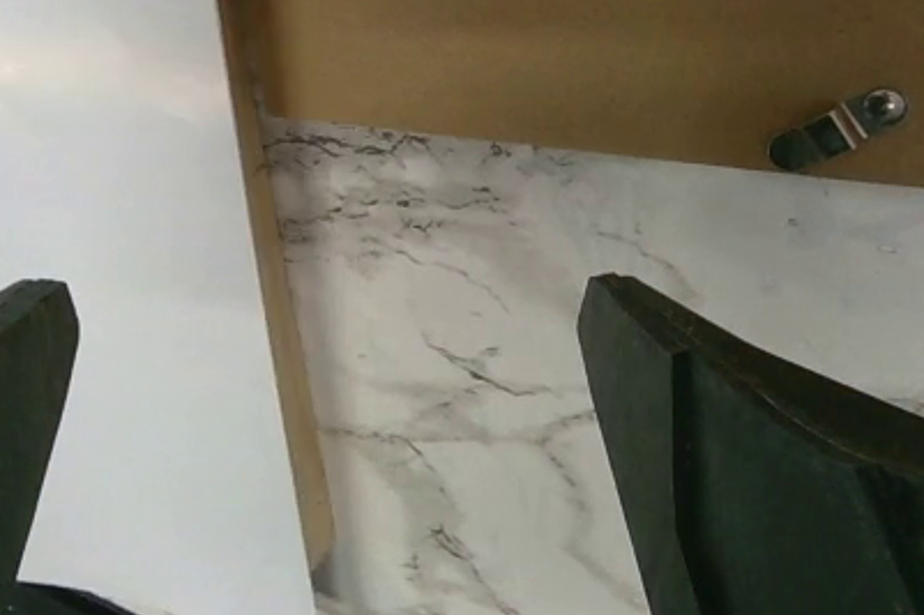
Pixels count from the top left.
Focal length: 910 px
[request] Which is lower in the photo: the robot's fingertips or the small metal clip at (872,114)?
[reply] The robot's fingertips
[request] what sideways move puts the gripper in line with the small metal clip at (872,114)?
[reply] Right by 9.1cm
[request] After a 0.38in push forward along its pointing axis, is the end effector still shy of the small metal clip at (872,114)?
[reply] Yes
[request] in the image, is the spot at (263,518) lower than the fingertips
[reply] Yes
